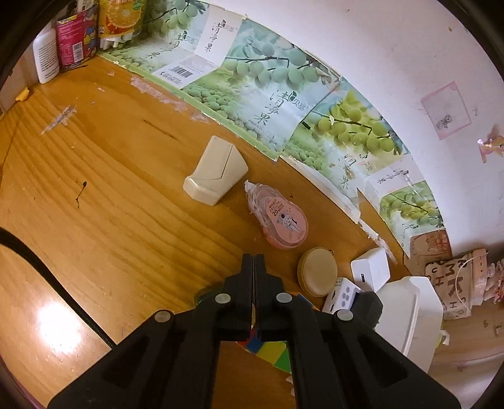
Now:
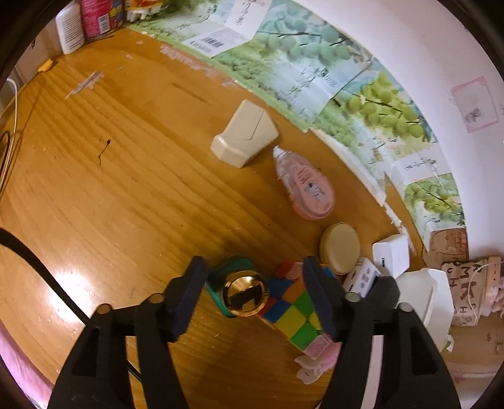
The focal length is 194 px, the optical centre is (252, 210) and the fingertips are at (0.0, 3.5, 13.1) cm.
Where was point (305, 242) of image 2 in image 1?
[282, 271]
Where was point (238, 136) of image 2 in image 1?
[208, 176]
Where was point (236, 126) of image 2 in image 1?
[206, 166]
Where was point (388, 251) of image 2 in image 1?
[366, 267]
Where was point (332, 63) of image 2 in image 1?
[300, 86]
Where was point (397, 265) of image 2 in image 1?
[377, 278]
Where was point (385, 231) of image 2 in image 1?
[362, 247]
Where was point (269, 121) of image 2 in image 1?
[238, 156]
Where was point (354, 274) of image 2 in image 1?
[334, 294]
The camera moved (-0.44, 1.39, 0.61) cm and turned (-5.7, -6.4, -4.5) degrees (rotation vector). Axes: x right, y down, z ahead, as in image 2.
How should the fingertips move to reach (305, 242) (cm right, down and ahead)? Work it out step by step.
Same point in image 1: (282, 271)
Lens distortion: too large to triangulate
Depth ≈ 18.2 cm
Right of the camera ≈ 5.2 cm
Down from the camera ≈ 3.1 cm
From the fingertips = (right, down, depth) − fingertips = (5.2, 3.1, 18.2) − (0.0, 3.5, 13.1) = (5.2, -0.4, 5.1) cm
Between the fingers? no
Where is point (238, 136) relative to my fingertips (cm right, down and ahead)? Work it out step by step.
Same point in image 1: (208, 176)
Lens distortion: too large to triangulate
Depth ≈ 14.9 cm
Right of the camera ≈ -1.2 cm
Down from the camera ≈ -6.0 cm
From the fingertips = (right, down, depth) − fingertips = (-1.2, -6.0, 14.9) − (0.0, 3.5, 13.1) = (-1.2, -9.5, 1.8) cm
Between the fingers? no
